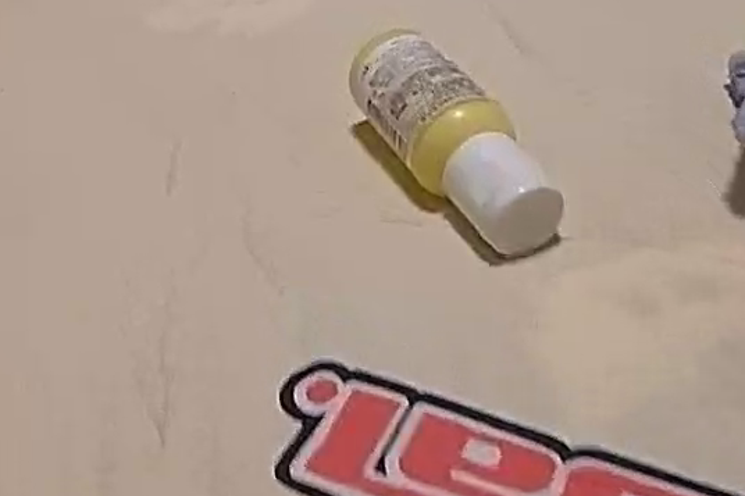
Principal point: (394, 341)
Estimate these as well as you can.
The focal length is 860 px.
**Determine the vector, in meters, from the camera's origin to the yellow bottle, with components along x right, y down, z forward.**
[0.006, -0.058, 0.234]

